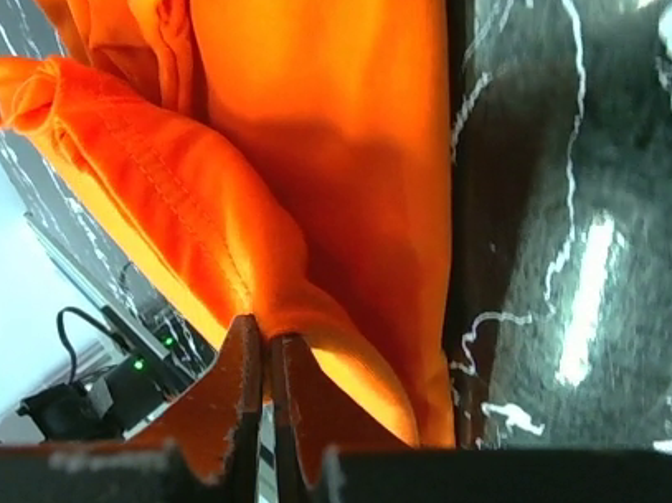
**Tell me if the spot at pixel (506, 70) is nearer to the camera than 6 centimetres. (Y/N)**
N.

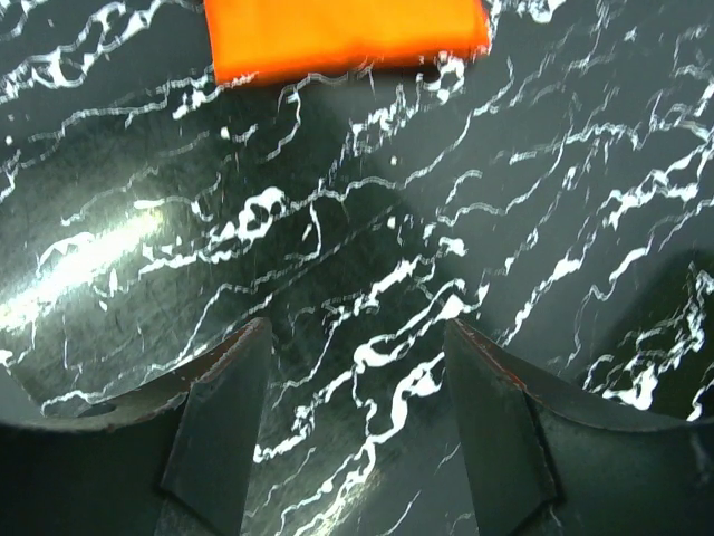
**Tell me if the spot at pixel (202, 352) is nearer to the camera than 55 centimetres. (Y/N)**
Y.

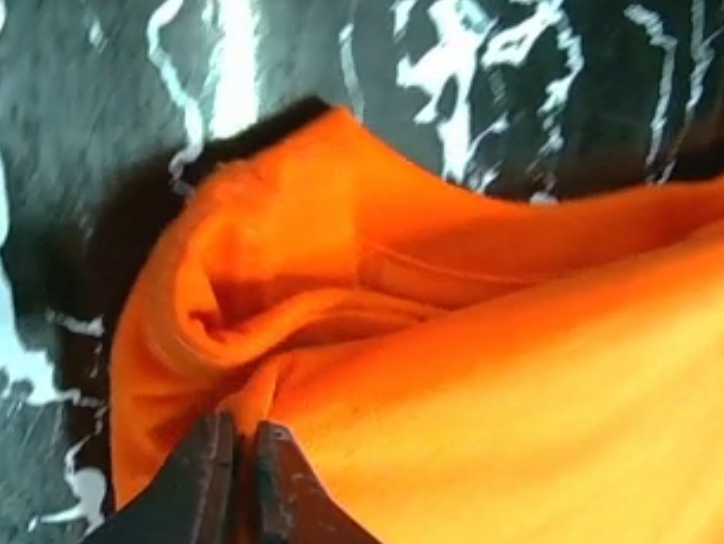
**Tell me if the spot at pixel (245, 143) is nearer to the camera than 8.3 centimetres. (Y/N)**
N.

